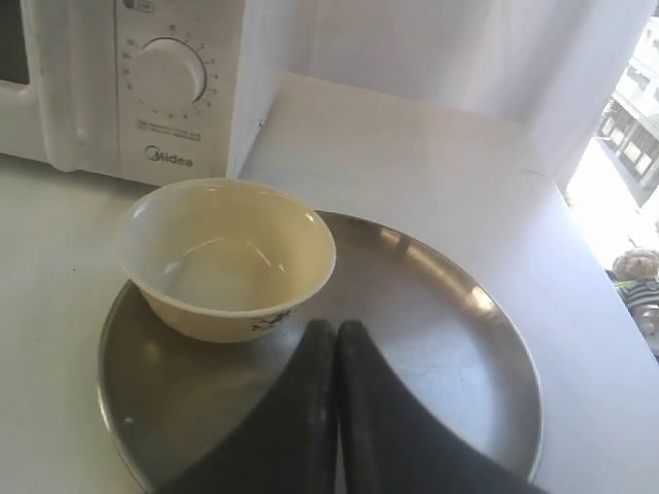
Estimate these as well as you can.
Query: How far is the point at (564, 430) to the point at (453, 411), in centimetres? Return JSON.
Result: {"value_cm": 6.9}
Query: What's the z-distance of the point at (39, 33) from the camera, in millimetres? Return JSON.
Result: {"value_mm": 321}
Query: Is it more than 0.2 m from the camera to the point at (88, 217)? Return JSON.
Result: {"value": true}
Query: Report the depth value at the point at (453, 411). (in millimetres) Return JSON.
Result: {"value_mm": 286}
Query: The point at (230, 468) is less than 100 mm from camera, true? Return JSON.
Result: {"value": true}
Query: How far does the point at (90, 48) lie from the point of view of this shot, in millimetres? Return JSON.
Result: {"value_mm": 339}
